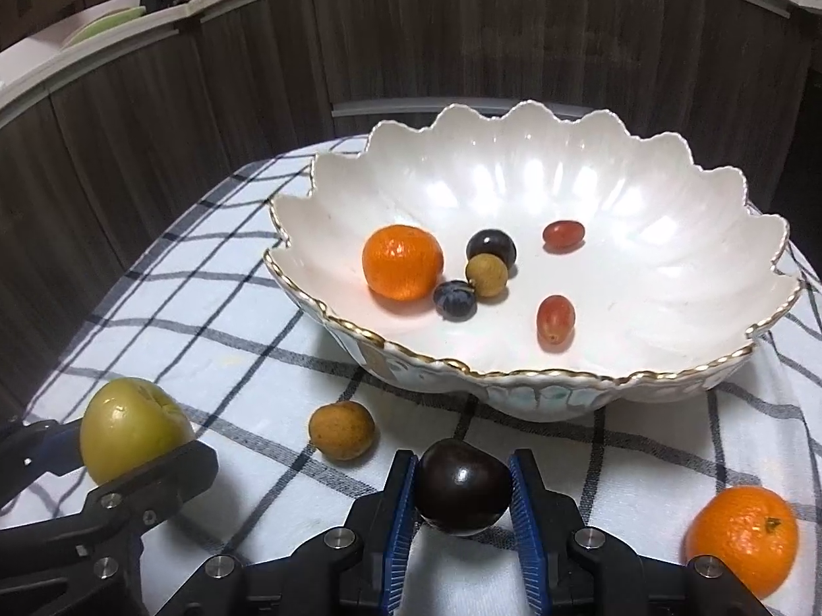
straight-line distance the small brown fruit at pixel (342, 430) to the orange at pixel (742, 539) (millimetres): 154
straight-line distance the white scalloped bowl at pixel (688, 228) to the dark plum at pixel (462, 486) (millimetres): 226
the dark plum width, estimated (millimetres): 28
